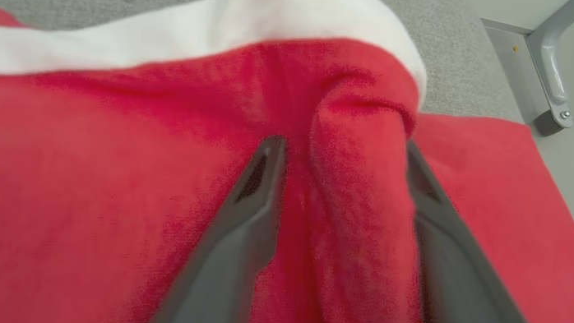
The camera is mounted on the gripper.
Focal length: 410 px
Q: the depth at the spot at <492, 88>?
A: 21.3 centimetres.
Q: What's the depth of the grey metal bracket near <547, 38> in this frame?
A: 73.6 centimetres.
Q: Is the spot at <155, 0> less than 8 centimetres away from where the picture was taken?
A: No.
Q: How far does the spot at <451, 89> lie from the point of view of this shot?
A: 20.3 centimetres.
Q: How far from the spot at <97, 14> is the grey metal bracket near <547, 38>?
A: 84.8 centimetres.
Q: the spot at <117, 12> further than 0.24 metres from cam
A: No.
